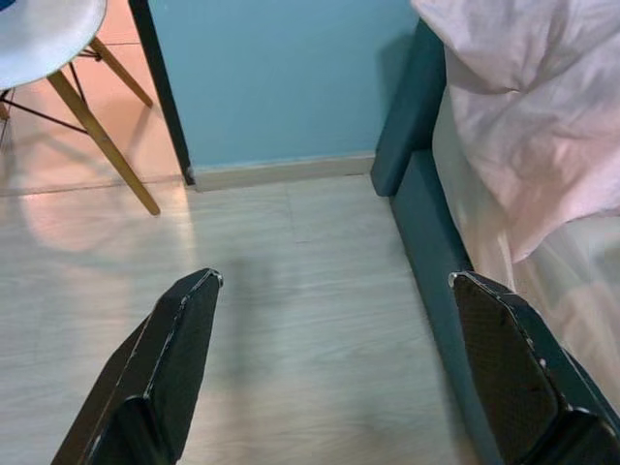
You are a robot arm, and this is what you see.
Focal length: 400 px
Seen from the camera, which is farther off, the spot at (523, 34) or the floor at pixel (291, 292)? the floor at pixel (291, 292)
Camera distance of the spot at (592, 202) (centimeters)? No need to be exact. around 35cm
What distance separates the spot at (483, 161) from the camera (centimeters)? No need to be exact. around 48cm
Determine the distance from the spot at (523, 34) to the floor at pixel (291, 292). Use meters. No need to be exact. around 0.59m
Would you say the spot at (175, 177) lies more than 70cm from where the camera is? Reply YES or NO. YES
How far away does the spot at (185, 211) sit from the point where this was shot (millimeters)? around 906mm
